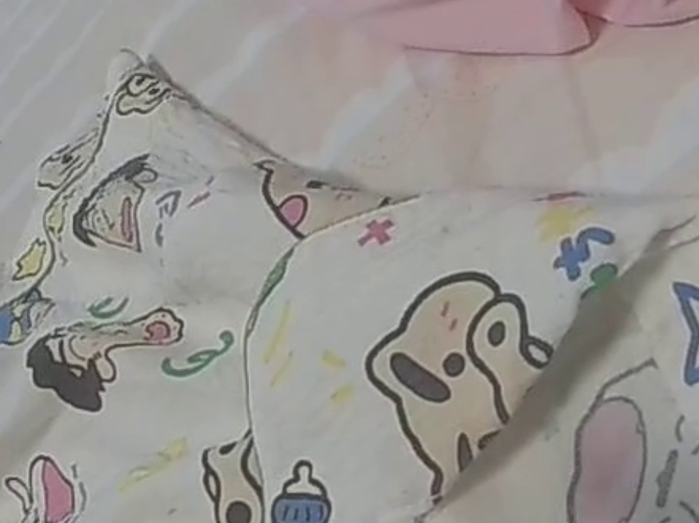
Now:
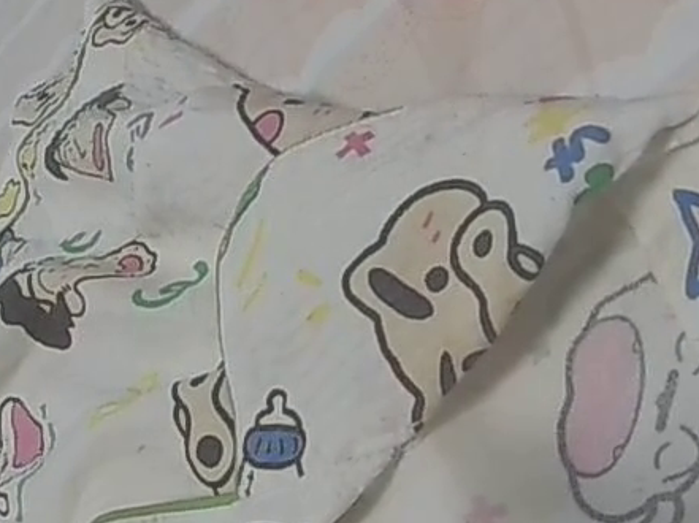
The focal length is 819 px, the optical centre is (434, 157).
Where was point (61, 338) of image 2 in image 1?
[91, 401]
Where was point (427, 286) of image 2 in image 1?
[444, 371]
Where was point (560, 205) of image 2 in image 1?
[568, 301]
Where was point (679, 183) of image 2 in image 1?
[678, 276]
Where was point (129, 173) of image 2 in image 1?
[157, 247]
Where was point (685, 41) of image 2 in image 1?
[686, 134]
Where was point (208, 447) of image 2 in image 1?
[237, 512]
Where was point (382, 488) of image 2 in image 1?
out of view
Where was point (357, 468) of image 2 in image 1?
out of view
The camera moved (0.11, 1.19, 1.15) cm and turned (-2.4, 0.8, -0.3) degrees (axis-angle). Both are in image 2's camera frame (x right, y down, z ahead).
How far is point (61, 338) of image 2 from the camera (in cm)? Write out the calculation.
In image 1: (91, 401)
Lens distortion: too large to triangulate
Depth ≈ 23.8 cm
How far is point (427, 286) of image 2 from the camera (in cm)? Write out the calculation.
In image 1: (444, 371)
Lens distortion: small
Corrected for the turn = (444, 371) rotated by (2.4, -0.8, 0.3) degrees = (431, 335)
Disparity in y = 335 - 286 = 49 px
Pixels from centre = 335 - 157 = 178 px
Depth = (focal length * move down - pixels from centre * move ahead) / disparity = (819 * 1.19 - 178 * 1.15) / 49 = (974.61 - 204.7) / 49 = 769.91 / 49 = 15.7 cm
